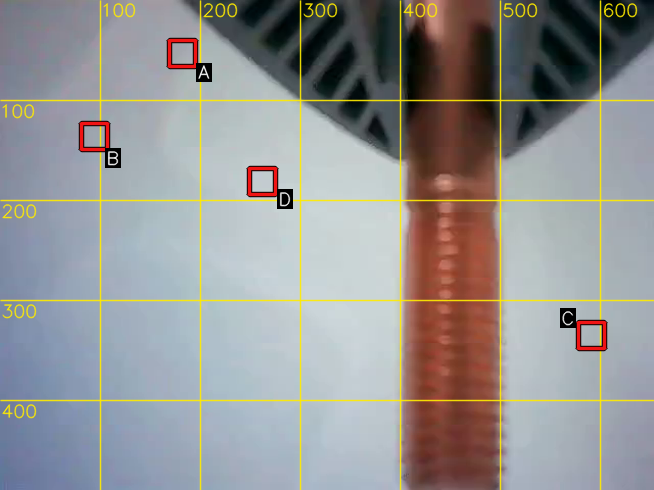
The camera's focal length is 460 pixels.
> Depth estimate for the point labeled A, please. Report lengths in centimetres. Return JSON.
{"answer_cm": 18.0}
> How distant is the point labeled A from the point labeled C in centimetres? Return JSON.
{"answer_cm": 19.5}
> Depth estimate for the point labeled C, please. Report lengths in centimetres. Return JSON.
{"answer_cm": 18.4}
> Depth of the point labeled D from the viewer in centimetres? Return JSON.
{"answer_cm": 19.2}
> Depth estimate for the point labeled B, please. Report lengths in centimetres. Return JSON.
{"answer_cm": 20.3}
